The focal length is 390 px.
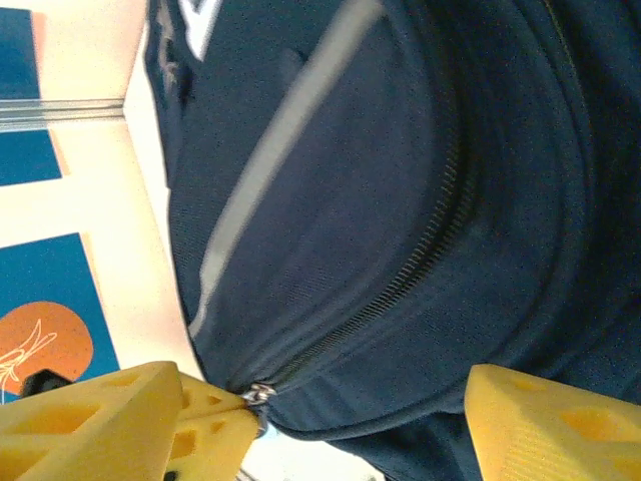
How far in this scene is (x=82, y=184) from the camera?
29.95 inches

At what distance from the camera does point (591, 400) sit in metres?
0.07

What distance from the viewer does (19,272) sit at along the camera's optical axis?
0.68 metres

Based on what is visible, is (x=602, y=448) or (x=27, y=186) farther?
(x=27, y=186)

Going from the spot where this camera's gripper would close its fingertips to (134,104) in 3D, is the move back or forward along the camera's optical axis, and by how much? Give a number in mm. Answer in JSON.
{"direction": "forward", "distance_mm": 605}

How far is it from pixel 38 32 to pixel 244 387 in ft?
2.09

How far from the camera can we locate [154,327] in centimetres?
78.5

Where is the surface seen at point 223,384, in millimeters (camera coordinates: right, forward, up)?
(-47, 193, -71)

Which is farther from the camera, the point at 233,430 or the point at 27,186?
the point at 27,186

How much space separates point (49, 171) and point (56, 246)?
0.14 m

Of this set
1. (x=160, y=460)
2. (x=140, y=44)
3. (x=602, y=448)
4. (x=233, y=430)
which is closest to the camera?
(x=602, y=448)

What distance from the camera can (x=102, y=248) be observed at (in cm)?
76.0

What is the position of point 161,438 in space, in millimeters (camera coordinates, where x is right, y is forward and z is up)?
(-34, 84, -43)

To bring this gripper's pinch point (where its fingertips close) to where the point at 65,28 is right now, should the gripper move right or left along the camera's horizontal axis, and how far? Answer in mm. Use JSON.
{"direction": "left", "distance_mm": 365}

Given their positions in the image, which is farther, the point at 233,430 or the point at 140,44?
the point at 140,44

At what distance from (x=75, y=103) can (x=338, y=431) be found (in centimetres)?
83.2

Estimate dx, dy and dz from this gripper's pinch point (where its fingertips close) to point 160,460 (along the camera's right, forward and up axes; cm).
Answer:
(-3.5, -1.0, -1.4)

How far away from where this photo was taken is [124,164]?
2.652ft

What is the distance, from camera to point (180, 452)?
0.515 feet

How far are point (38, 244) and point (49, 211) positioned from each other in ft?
0.20

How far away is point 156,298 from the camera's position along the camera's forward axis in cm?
79.6

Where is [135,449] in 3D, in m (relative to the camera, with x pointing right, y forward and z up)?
(-0.034, 0.073, -0.039)

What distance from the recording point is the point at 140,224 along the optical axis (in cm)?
80.4

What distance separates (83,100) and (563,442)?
0.91 meters

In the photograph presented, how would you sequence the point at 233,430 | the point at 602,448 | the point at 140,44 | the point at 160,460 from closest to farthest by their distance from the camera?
the point at 602,448 → the point at 160,460 → the point at 233,430 → the point at 140,44

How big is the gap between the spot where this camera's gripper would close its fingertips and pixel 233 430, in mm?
93

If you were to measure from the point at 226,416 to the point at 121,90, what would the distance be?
77.4 centimetres
